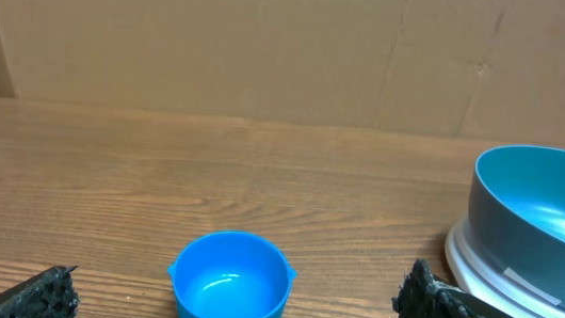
Compare the bright blue scoop at [230, 271] and the scale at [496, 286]: which is nearer the fingertips? Answer: the bright blue scoop
